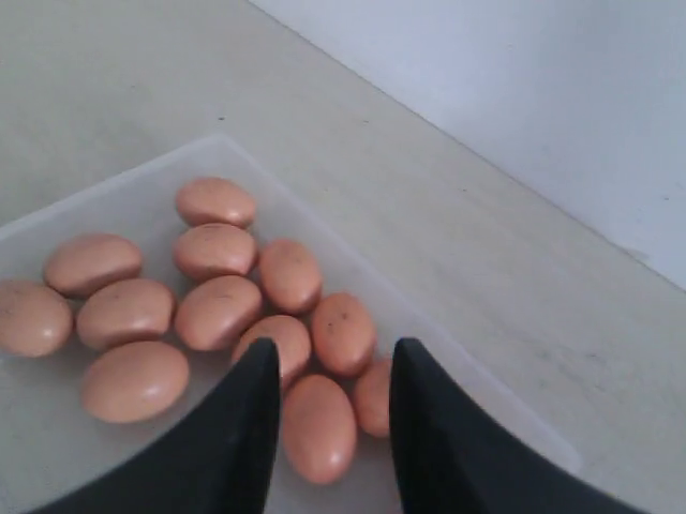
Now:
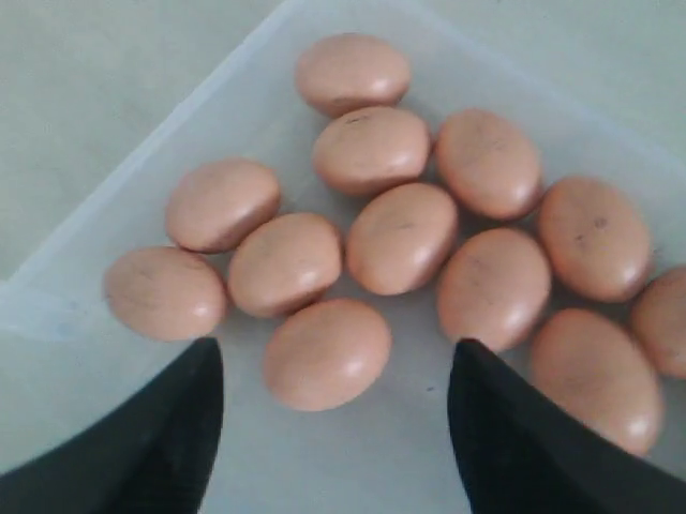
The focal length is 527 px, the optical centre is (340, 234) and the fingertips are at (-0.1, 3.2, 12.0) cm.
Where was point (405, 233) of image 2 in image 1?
[222, 302]
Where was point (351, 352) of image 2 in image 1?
[154, 379]
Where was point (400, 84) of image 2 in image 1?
[247, 216]
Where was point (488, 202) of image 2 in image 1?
[282, 297]
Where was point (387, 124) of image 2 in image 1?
[230, 234]
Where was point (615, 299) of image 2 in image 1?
[344, 371]
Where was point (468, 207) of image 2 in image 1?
[270, 299]
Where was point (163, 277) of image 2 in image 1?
[28, 300]
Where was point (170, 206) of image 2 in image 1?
[51, 254]
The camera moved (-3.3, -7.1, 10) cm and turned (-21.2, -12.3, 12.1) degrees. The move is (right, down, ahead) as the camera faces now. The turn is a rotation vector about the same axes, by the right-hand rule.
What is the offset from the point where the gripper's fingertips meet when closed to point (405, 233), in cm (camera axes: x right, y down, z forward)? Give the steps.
Match in image 1: (222, 302)
Lens distortion: small
With the camera's turn undone = (222, 302) rotated by (21.2, 12.3, -12.1) degrees = (332, 117)
Shift in y = 117 - 233 = -116 px
Pixels from centre = 117 - 234 = -117 px
Depth = (focal length * move down - pixels from centre * move ahead) / shift = (527 * (-7.1) - (-117) * 10) / (-116) = (-3741.7 - (-1170)) / (-116) = -2571.7 / (-116) = 22.2 cm
Right of the camera = (x - centre x) * depth / focal length = (405 - 340) * 22.2 / 527 = 2.7 cm
Down from the camera = (y - centre y) * depth / focal length = (233 - 234) * 22.2 / 527 = 0.0 cm
Offset = (right, down, depth) - fingertips = (2.7, 0.0, 22.2) - (-0.1, 3.2, 12.0) = (2.8, -3.2, 10.2) cm
Is that point where the fingertips would close? no
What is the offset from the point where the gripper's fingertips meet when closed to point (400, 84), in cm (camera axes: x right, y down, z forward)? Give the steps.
Match in image 1: (247, 216)
Lens distortion: small
With the camera's turn undone = (247, 216) rotated by (21.2, 12.3, -12.1) degrees = (335, 21)
Shift in x = 335 - 400 = -65 px
Pixels from centre = 335 - 340 = -5 px
Depth = (focal length * move right - pixels from centre * move ahead) / shift = (527 * (-3.3) - (-5) * 10) / (-65) = (-1739.1 - (-50)) / (-65) = -1689.1 / (-65) = 26.0 cm
Right of the camera = (x - centre x) * depth / focal length = (400 - 340) * 26.0 / 527 = 3.0 cm
Down from the camera = (y - centre y) * depth / focal length = (84 - 234) * 26.0 / 527 = -7.4 cm
Offset = (right, down, depth) - fingertips = (3.0, -7.4, 26.0) - (-0.1, 3.2, 12.0) = (3.1, -10.6, 14.0) cm
Is that point where the fingertips would close? no
